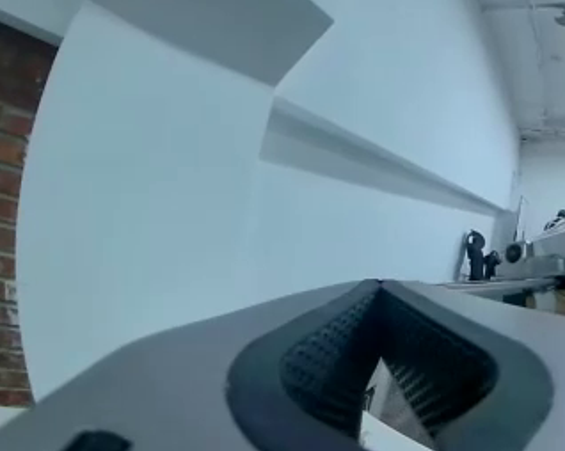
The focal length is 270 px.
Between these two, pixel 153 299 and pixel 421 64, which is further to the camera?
pixel 421 64

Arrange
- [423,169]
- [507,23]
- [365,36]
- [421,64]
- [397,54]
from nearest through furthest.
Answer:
1. [365,36]
2. [397,54]
3. [421,64]
4. [423,169]
5. [507,23]

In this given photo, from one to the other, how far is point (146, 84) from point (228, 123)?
0.159 metres

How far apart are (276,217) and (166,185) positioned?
16.46 inches

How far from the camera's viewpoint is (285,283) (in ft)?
3.066

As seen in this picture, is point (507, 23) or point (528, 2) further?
point (507, 23)

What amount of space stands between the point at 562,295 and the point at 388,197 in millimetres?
1130

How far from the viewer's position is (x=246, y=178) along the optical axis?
55.7cm

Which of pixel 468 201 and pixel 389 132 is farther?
pixel 468 201

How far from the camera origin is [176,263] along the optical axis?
1.715 feet

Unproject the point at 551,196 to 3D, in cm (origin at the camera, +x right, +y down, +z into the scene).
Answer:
(427.4, -20.7, 296.9)

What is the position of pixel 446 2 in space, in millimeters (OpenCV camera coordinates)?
(817, -1188, 926)

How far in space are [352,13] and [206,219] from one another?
67.9 centimetres

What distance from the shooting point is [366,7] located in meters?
0.634

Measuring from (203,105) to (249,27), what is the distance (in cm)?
15.9

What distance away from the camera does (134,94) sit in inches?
15.64

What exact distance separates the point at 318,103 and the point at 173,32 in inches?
14.85

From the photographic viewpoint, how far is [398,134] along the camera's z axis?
0.890 meters

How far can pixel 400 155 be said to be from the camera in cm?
93.0

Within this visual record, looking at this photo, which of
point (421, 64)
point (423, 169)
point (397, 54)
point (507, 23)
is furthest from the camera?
point (507, 23)

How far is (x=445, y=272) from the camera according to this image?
1.981 meters

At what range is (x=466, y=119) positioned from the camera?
1.349m

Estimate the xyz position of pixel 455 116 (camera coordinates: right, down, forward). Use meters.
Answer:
(0.970, -0.602, 1.226)
